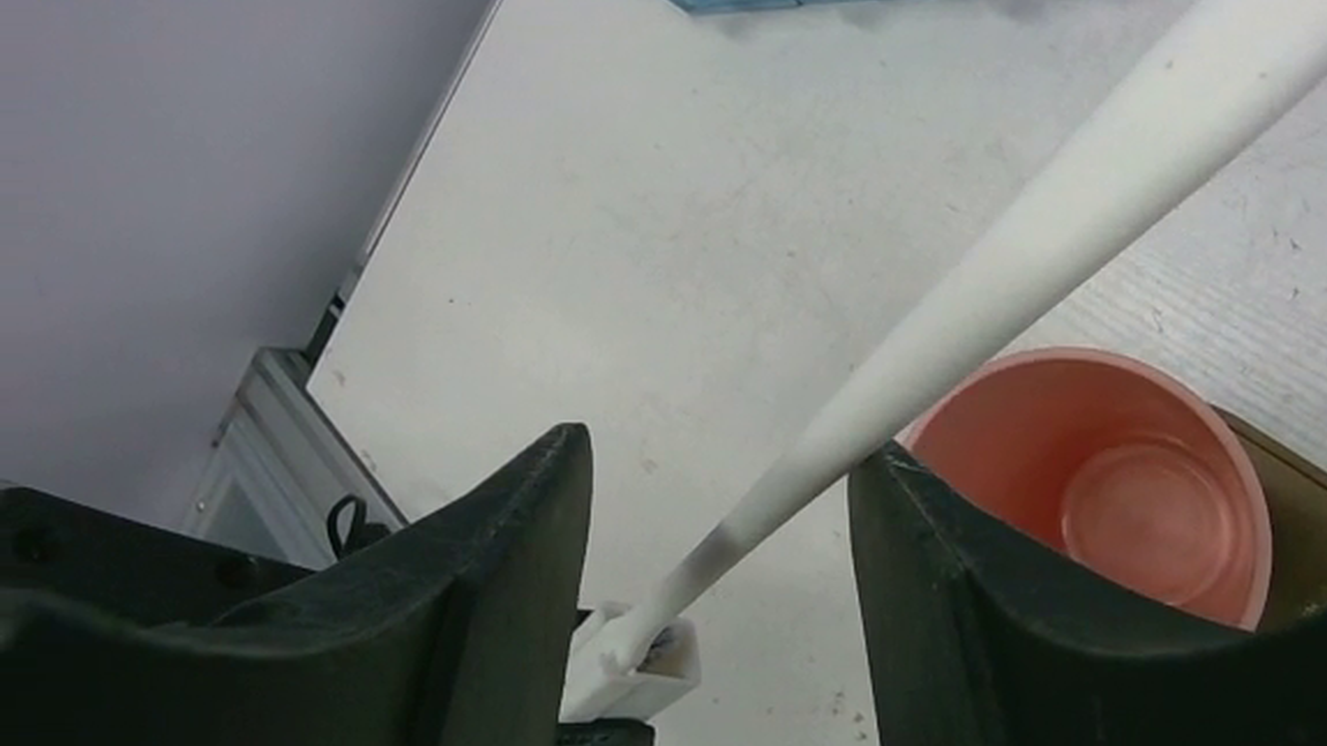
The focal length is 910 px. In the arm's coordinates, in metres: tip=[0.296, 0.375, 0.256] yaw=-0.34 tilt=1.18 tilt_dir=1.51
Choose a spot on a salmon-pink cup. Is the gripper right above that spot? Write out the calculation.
Salmon-pink cup: pixel (1074, 444)
Spot straight below the gripper: (1041, 499)
Error right in the picture ≈ 0.013 m
Error up in the picture ≈ 0.018 m
Picture right, in the arm's axes = (cos(yaw), sin(yaw)) = (cos(-0.34), sin(-0.34)) = (0.943, -0.333)
Picture up, in the arm's axes = (-sin(yaw), cos(yaw)) = (0.333, 0.943)
Move = error right · picture right + error up · picture up = 0.013 · (0.943, -0.333) + 0.018 · (0.333, 0.943) = (0.018, 0.013) m
New position = tip + move = (0.296, 0.375) + (0.018, 0.013) = (0.314, 0.388) m
Distance to move = √(0.018² + 0.013²) = 0.022 m
Lined up (within 0.02 m)? 0.022 ≥ 0.02, so no
